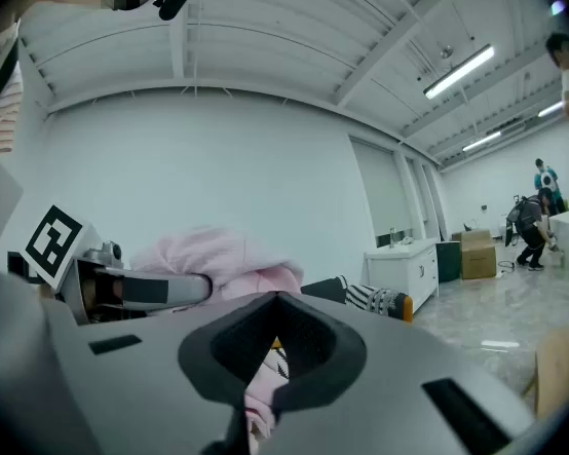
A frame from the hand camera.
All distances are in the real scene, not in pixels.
The distance of the spot at pixel (256, 222) from the spot at pixel (156, 192) is about 0.82 m.
The distance of the spot at pixel (275, 211) from the spot at pixel (225, 104) is about 1.28 m.
The distance of the spot at pixel (236, 87) from the spot at pixel (402, 224) is about 3.12 m.
Seen from the camera, the spot at pixel (256, 222) lies at a depth of 1.22 m.
The depth of the spot at pixel (236, 87) is 1.22 m.
